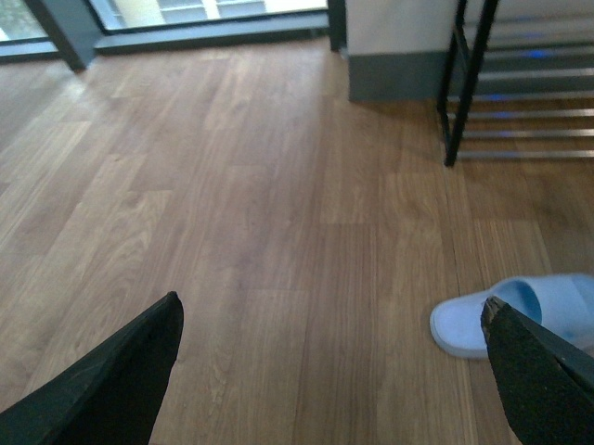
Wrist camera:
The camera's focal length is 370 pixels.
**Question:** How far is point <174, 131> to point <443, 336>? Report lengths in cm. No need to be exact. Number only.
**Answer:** 77

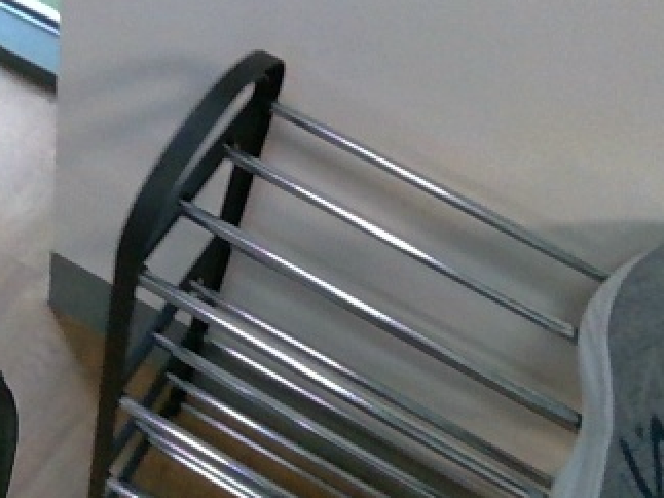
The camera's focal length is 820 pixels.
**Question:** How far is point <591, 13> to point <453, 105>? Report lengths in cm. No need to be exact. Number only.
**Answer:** 10

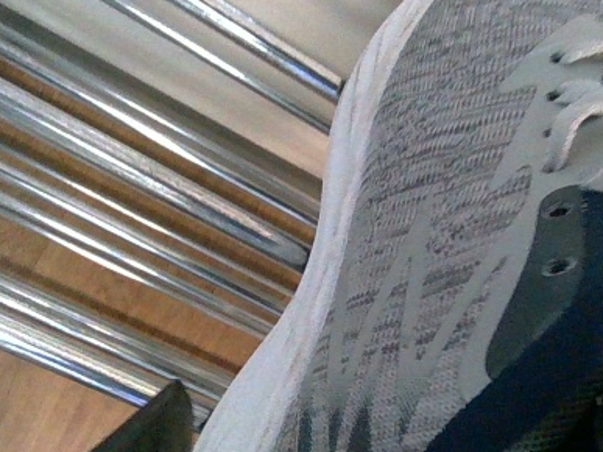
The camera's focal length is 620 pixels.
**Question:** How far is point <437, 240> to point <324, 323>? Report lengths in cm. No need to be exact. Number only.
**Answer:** 3

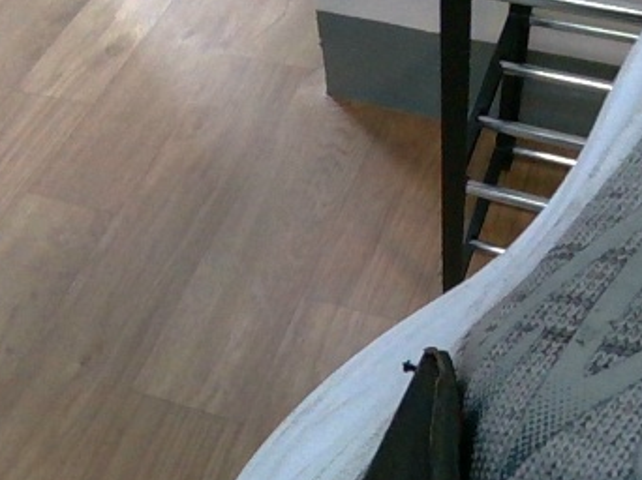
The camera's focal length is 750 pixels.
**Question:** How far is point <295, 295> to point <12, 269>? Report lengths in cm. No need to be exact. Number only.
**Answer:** 33

